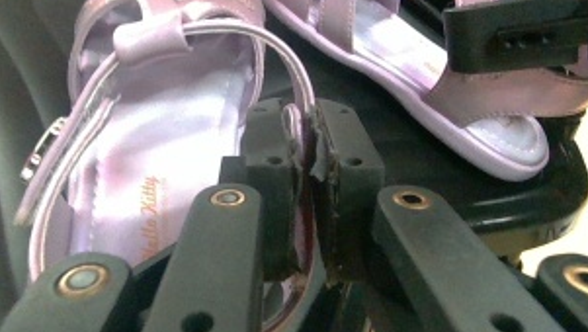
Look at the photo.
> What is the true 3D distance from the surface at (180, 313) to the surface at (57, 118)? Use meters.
0.126 meters
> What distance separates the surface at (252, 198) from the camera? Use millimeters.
78 millimeters
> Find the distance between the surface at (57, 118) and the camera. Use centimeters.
14.9 centimeters
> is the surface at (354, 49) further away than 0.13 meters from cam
Yes
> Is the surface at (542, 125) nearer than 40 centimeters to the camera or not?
Yes
